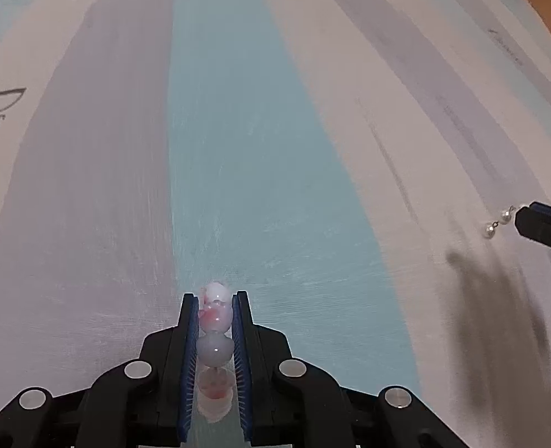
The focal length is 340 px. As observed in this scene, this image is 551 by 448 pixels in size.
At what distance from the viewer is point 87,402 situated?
57mm

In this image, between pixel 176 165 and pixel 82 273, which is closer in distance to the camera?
pixel 82 273

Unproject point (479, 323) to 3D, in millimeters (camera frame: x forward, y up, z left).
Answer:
(228, -76, -165)

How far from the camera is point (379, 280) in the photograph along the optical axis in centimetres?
23.5

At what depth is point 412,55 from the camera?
455 mm

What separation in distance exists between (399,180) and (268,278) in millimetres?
156

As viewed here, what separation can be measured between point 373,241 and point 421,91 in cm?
26.3

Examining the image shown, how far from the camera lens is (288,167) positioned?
0.920ft

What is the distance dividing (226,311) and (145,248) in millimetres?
130

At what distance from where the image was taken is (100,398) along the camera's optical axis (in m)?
0.059

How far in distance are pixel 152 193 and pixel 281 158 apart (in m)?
0.110

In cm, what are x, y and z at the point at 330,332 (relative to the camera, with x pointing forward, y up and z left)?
(20.9, -6.8, -3.7)

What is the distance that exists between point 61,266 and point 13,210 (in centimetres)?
7.7

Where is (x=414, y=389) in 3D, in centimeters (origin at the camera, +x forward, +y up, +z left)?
(19.5, -10.7, -9.7)

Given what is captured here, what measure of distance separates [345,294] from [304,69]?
270mm

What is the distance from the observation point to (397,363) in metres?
0.204

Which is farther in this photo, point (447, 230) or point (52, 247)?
point (447, 230)

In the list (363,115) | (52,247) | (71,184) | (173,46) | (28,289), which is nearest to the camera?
(28,289)

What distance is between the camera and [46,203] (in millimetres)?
225

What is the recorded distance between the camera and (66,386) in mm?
159

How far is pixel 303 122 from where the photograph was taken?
0.317 metres

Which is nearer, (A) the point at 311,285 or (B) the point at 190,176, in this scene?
(A) the point at 311,285

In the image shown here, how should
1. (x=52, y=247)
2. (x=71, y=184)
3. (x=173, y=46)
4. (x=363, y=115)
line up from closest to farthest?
1. (x=52, y=247)
2. (x=71, y=184)
3. (x=363, y=115)
4. (x=173, y=46)
